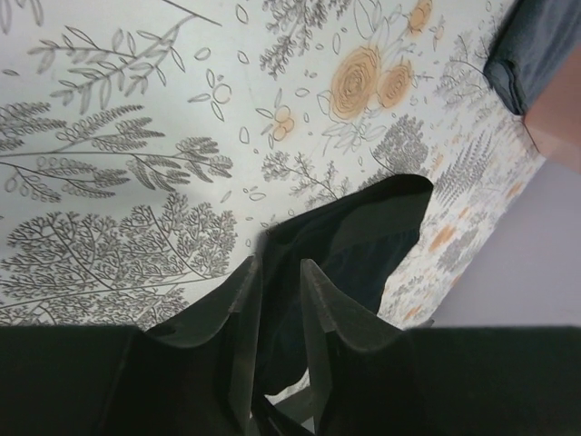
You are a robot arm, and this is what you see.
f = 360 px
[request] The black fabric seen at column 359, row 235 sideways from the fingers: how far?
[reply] 62 millimetres right
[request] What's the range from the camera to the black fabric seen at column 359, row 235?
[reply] Approximately 287 millimetres
